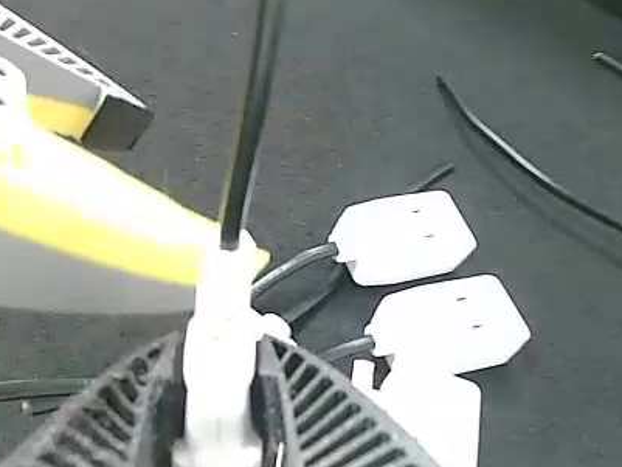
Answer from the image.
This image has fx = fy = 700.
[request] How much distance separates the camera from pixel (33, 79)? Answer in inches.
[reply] 6.0 inches
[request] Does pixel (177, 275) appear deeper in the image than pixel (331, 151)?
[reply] nope
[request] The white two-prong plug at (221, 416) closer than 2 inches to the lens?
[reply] nope
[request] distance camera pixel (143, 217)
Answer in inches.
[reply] 4.4 inches
